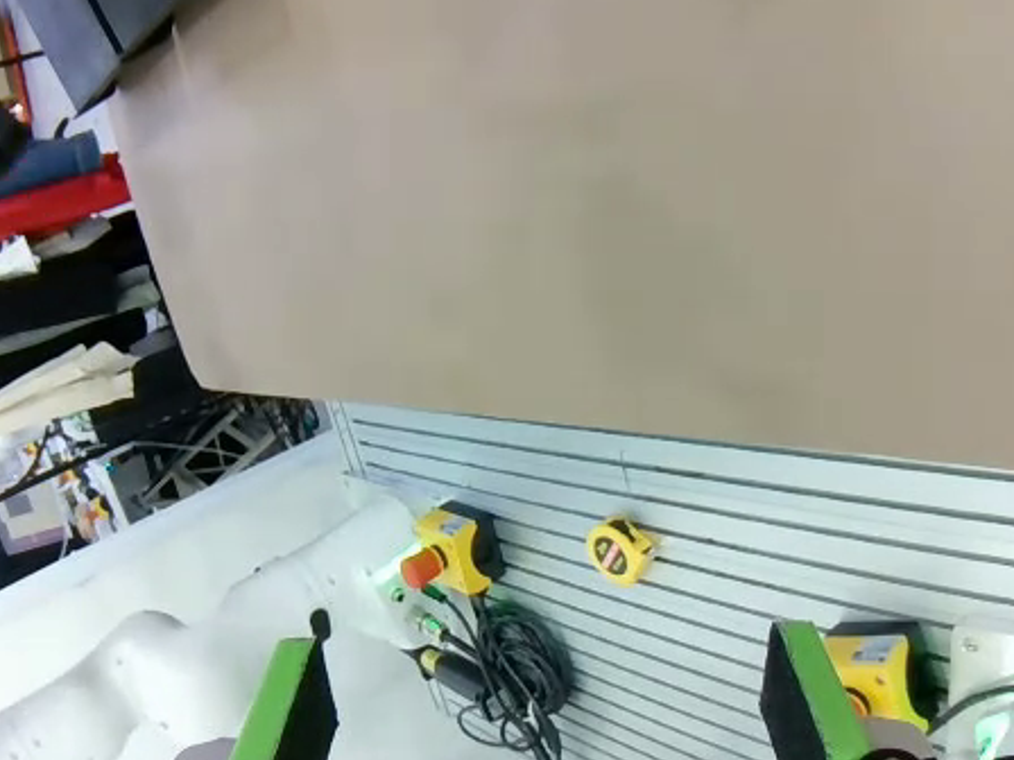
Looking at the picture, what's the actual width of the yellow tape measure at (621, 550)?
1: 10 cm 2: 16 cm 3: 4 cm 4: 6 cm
4
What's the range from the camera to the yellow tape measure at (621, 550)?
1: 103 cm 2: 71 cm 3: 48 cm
2
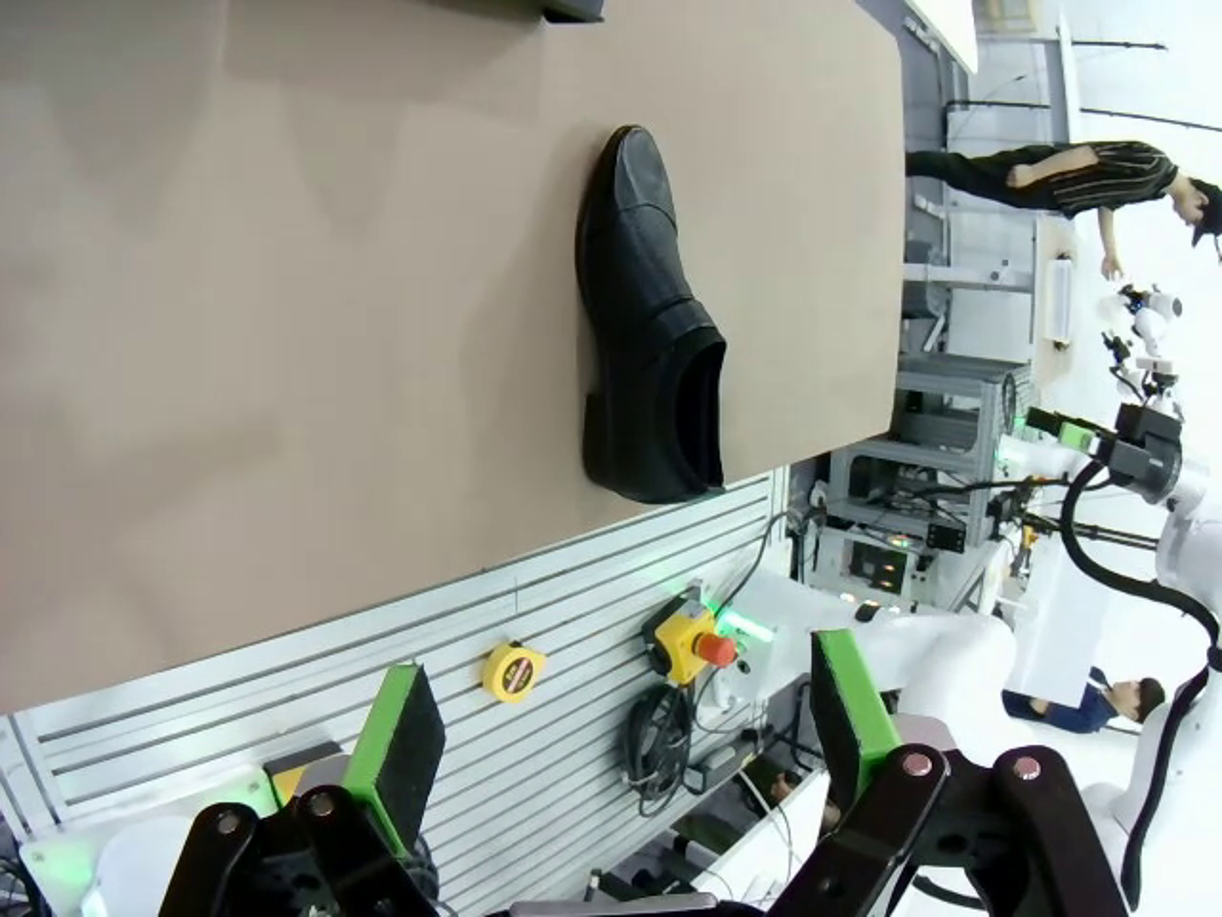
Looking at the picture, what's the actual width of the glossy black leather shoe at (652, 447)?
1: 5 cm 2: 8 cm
2
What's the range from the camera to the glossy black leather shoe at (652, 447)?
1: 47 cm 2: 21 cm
1
